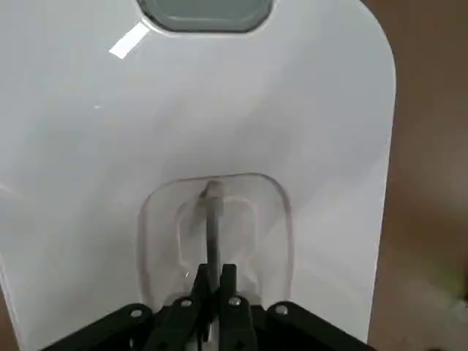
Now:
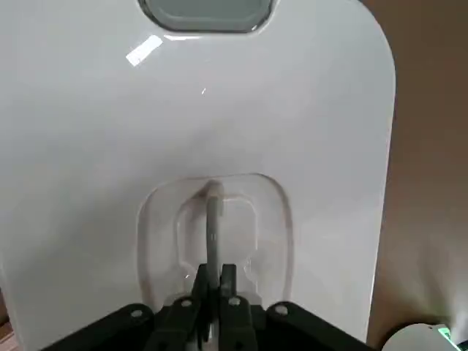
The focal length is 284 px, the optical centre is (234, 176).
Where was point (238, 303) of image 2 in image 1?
on the gripper
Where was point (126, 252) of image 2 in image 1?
[212, 161]
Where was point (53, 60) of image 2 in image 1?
out of view
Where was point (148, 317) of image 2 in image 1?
on the gripper
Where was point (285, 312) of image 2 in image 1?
on the gripper
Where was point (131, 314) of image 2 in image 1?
on the gripper
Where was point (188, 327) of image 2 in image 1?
on the gripper
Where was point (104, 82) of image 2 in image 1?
out of view
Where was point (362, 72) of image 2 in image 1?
out of view
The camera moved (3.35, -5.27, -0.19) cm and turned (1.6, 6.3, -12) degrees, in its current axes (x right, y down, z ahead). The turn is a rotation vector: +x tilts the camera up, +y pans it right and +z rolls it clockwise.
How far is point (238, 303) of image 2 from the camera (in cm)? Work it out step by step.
In image 1: it moves with the camera, so can't triangulate
Depth by eye ≈ 10.7 cm
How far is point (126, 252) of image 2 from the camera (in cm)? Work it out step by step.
In image 1: (212, 161)
Lens distortion: small
Without the rotation = (212, 161) rotated by (-1.6, -6.3, 12) degrees = (183, 161)
Disparity in y = 161 - 252 = -91 px
Pixels from centre = 161 - 176 = -15 px
Depth = (focal length * move down - pixels from centre * move ahead) / disparity = (284 * (-5.27) - (-15) * (-0.19)) / (-91) = (-1496.68 - 2.85) / (-91) = -1499.53 / (-91) = 16.5 cm
